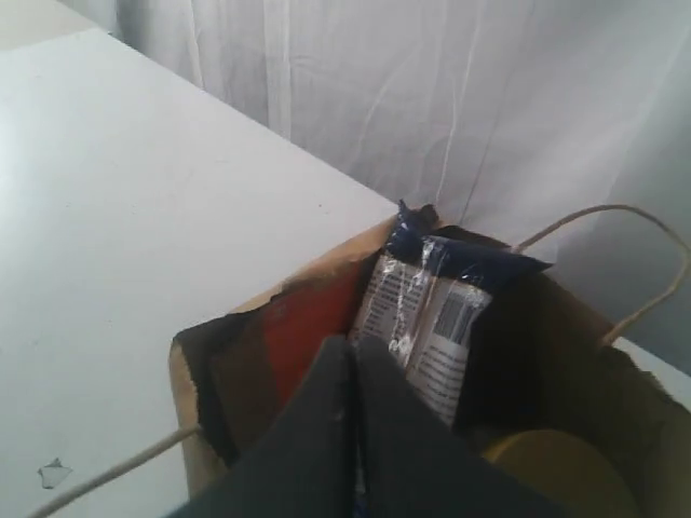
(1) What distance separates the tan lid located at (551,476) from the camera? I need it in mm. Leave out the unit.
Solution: 250
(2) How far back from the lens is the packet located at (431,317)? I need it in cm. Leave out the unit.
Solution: 28.4
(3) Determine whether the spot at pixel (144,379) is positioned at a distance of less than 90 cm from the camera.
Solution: Yes.
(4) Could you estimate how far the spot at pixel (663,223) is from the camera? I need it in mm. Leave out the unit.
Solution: 581
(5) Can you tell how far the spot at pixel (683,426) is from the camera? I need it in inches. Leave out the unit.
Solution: 9.6
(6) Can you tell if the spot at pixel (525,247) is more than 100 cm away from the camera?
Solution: No.
